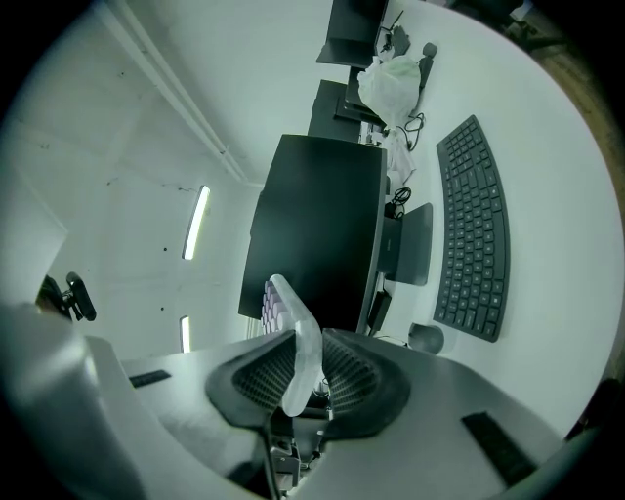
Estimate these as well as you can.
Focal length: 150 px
**The surface at 253,288 — depth? Give it in centimetres. Answer in JSON.**
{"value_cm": 34.4}

**What's the camera depth reading for the surface at 405,329? Give it in centimetres. Answer in JSON.**
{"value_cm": 31.3}

**Range to the surface at 194,341? Give it in centimetres. Answer in JSON.**
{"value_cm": 255.3}

**Which is farther from the spot the photo was taken from, the surface at 237,278 or the surface at 376,234? Answer in JSON.**
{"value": "surface at 237,278"}

**Please tell me the depth of the surface at 202,282 as seen from the camera. Give it in centimetres. Answer in JSON.**
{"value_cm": 268.7}

**Depth of the surface at 405,215 from the viewer? Give it in centimetres. Answer in JSON.**
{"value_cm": 40.3}

